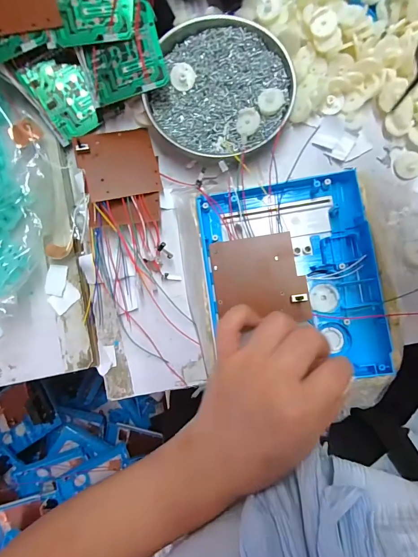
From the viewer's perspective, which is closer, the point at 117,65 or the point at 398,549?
the point at 398,549

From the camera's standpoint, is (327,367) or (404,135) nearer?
(327,367)

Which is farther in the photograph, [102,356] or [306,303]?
[102,356]

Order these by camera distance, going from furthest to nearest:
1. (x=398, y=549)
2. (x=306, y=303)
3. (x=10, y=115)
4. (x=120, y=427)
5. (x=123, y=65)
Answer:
(x=120, y=427) > (x=10, y=115) > (x=123, y=65) > (x=306, y=303) > (x=398, y=549)

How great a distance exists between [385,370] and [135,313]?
21.9 cm

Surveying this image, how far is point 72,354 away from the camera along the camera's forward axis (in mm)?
312

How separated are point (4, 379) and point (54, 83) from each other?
28.6 cm

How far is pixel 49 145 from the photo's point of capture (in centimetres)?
32.5

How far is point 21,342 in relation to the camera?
0.319 m

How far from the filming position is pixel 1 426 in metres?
0.715

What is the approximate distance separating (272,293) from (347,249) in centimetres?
7.1

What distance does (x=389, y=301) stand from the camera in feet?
0.841

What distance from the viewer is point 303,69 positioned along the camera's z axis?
31.1 cm

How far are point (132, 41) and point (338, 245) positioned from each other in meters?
0.252

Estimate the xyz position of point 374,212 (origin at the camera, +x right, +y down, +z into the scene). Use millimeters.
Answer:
(137, -55, 275)

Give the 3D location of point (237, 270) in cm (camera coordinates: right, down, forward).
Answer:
(2.4, -0.7, 27.8)

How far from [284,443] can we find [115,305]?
0.197 m

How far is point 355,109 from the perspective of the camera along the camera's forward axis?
0.306 m

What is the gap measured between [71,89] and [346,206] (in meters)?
0.278

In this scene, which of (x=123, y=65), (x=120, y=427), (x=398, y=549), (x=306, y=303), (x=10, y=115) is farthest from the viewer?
(x=120, y=427)

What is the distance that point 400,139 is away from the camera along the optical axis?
0.999 feet

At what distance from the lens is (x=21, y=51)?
28.9cm

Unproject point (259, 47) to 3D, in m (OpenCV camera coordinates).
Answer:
(0.048, -0.219, 0.314)
